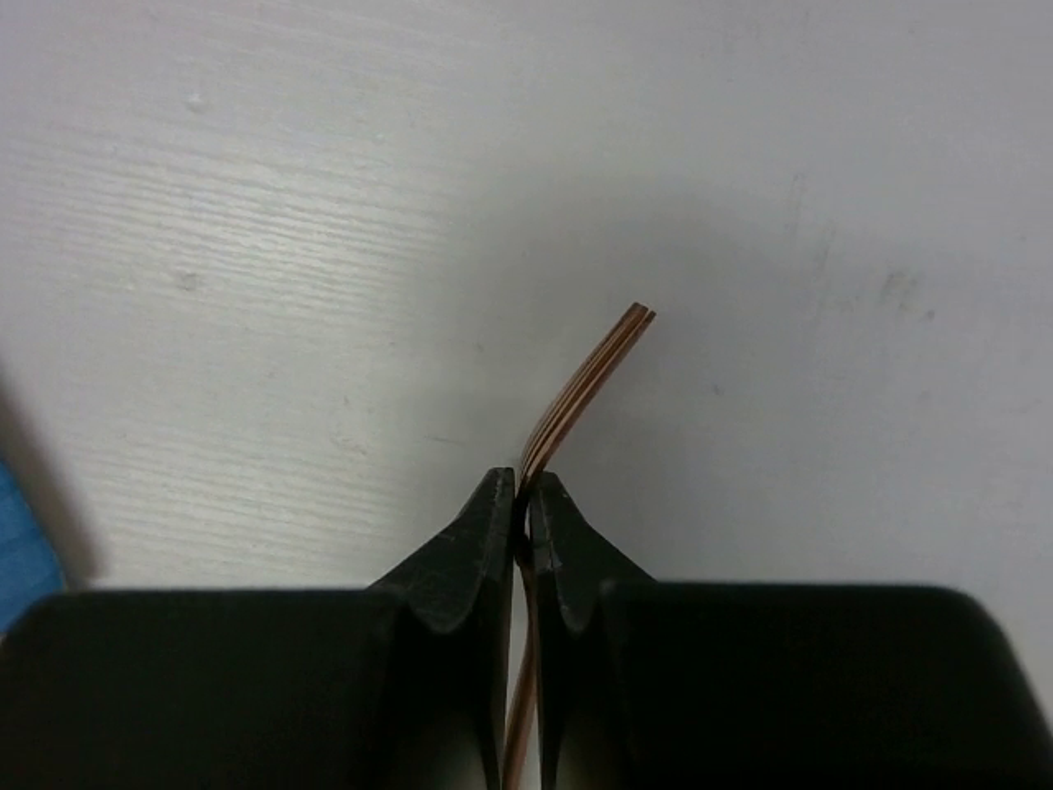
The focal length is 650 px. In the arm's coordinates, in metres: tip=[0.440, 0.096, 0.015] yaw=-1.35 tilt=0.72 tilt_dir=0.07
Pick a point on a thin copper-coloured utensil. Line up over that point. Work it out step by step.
Thin copper-coloured utensil: pixel (596, 366)
Spot straight below the gripper: (515, 469)
Error right in the picture: about 0.020 m
Error up in the picture: about 0.025 m
Picture right, in the arm's axes = (cos(yaw), sin(yaw)) = (cos(-1.35), sin(-1.35)) = (0.219, -0.976)
Picture up, in the arm's axes = (-sin(yaw), cos(yaw)) = (0.976, 0.219)
Move = error right * picture right + error up * picture up = 0.020 * (0.219, -0.976) + 0.025 * (0.976, 0.219) = (0.029, -0.014) m
New position = tip + move = (0.440, 0.096) + (0.029, -0.014) = (0.469, 0.082) m
Length of the move = sqrt(0.029^2 + (-0.014)^2) = 0.032 m
Lined up before the move (within 0.02 m)? 0.032 >= 0.02, so no
